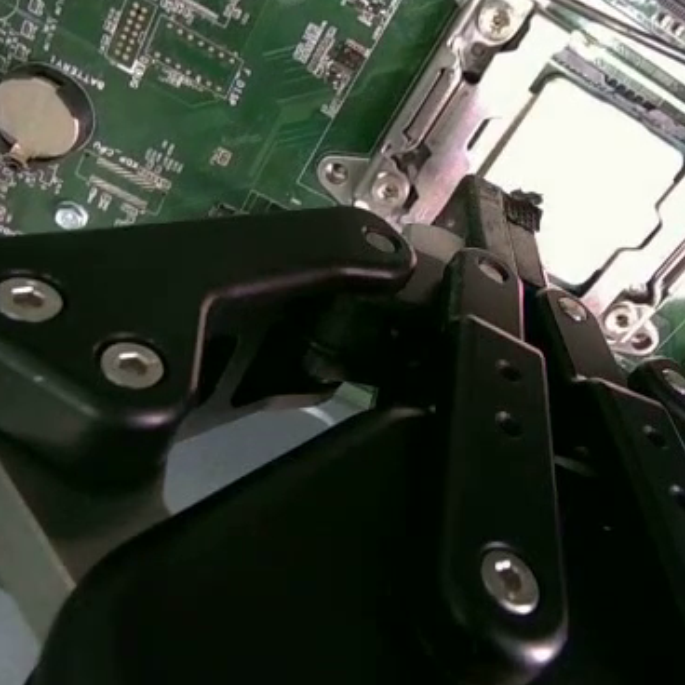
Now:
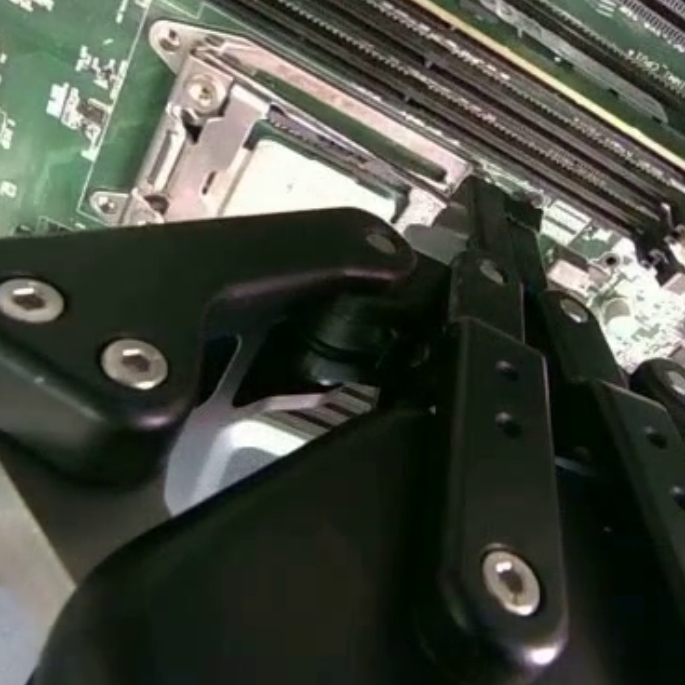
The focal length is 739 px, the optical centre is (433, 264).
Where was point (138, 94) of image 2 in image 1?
[406, 32]
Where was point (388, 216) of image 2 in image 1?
[674, 171]
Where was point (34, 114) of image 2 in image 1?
[276, 61]
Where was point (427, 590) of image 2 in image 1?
on the gripper
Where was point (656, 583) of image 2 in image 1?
on the gripper
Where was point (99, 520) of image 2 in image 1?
on the gripper
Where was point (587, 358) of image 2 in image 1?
on the gripper
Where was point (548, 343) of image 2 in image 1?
on the gripper
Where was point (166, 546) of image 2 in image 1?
on the gripper
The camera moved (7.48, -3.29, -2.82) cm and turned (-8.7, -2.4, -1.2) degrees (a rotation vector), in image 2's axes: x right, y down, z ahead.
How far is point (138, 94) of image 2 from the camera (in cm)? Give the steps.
In image 1: (406, 32)
Lens distortion: small
With the camera's turn undone = (406, 32) rotated by (8.7, 2.4, 1.2) degrees = (443, -99)
Shift in x = 443 - 138 = 305 px
Pixels from centre = 443 - 433 = 10 px
Depth = (focal length * move right - pixels from centre * move ahead) / shift = (739 * 7.48 - 10 * (-2.82)) / 305 = (5527.72 - (-28.2)) / 305 = 5555.92 / 305 = 18.2 cm
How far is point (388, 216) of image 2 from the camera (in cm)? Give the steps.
In image 1: (674, 171)
Lens distortion: small
With the camera's turn undone = (674, 171) rotated by (8.7, 2.4, 1.2) degrees = (720, 57)
Shift in x = 720 - 388 = 332 px
Pixels from centre = 720 - 433 = 287 px
Depth = (focal length * move right - pixels from centre * move ahead) / shift = (739 * 7.48 - 287 * (-2.82)) / 332 = (5527.72 - (-809.34)) / 332 = 6337.06 / 332 = 19.1 cm
